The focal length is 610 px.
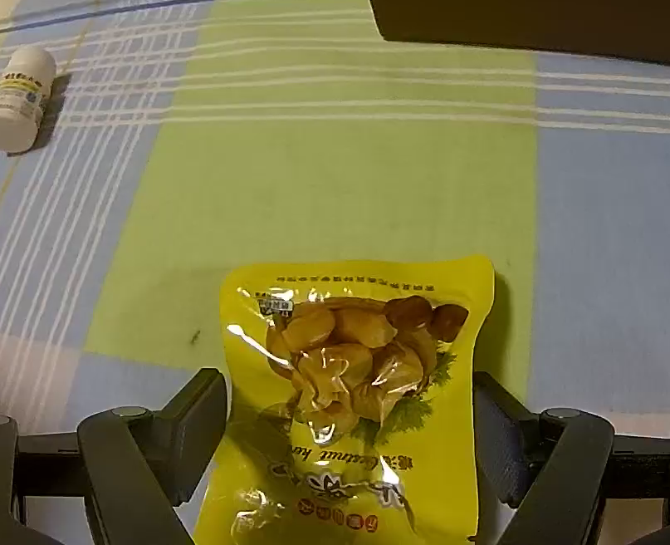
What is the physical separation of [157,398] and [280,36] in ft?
0.508

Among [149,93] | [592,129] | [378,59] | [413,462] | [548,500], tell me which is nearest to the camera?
[548,500]

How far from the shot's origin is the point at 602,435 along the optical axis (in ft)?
0.281

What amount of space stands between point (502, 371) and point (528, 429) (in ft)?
0.243

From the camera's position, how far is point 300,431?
0.474 feet

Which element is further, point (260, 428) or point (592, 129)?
point (592, 129)

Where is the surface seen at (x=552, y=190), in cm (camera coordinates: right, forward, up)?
(7.0, 19.2, 2.6)

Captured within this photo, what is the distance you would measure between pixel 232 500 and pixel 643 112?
0.595ft

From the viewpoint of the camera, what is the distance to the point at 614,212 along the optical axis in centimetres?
18.3

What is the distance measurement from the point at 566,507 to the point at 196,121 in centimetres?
21.1

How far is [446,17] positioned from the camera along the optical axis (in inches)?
8.47

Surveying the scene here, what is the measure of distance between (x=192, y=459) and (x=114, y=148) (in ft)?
0.568

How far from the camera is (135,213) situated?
22.7 centimetres

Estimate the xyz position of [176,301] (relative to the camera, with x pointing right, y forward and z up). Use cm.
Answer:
(-5.3, 20.6, -1.0)

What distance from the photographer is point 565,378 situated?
166mm

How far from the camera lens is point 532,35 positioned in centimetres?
21.0

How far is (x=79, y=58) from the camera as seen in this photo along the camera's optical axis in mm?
279

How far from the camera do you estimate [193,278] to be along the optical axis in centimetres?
20.8

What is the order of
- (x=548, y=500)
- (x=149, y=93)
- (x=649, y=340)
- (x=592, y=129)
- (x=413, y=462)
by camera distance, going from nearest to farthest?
(x=548, y=500)
(x=413, y=462)
(x=649, y=340)
(x=592, y=129)
(x=149, y=93)

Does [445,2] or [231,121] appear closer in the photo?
[445,2]

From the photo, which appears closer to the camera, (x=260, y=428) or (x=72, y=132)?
(x=260, y=428)

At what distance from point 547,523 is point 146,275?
17.6 cm

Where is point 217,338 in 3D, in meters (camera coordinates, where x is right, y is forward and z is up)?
(-0.038, 0.197, -0.021)
